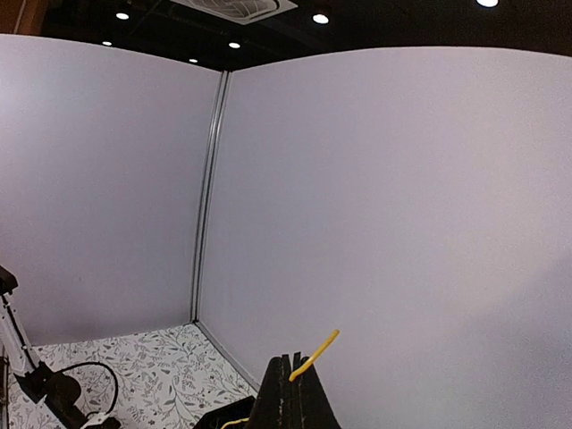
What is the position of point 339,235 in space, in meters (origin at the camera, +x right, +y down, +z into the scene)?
(0.109, 0.048, 0.634)

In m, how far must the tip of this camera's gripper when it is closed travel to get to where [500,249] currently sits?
0.444

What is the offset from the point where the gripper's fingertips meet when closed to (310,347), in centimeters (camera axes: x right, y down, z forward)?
(5.6, 27.5, 59.7)

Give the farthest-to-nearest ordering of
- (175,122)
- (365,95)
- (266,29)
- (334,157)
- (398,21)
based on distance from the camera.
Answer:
(266,29), (398,21), (175,122), (334,157), (365,95)

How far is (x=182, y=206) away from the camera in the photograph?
101.4cm

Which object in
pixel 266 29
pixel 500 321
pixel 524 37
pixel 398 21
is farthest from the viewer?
pixel 266 29

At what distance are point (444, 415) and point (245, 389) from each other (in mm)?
581

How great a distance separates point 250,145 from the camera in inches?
34.20

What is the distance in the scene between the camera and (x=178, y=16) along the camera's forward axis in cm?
286.3

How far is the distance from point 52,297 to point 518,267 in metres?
1.198

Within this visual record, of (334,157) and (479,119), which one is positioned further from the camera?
(334,157)

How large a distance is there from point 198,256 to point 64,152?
600 millimetres

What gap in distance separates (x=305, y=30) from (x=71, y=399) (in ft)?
12.542

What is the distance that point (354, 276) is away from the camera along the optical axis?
1.980 feet

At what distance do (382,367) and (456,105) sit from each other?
20.27 inches

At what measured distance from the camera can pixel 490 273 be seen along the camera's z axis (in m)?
0.402

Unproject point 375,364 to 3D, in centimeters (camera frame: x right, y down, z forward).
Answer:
(18.1, 31.0, 55.3)

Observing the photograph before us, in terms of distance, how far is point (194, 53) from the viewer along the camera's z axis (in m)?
3.755

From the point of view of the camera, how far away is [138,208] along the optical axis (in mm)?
907

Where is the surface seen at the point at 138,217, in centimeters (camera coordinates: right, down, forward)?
(-48.7, 1.7, 91.5)

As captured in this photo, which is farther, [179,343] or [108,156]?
[179,343]

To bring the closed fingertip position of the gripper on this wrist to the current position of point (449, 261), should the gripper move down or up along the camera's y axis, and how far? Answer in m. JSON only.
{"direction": "down", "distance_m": 0.030}

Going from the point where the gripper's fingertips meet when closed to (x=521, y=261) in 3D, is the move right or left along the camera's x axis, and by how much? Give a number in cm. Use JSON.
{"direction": "right", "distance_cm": 35.5}

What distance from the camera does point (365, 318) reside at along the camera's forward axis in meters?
0.580

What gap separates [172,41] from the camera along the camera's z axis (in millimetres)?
3487

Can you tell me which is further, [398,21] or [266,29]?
[266,29]

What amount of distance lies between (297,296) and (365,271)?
8.39 inches
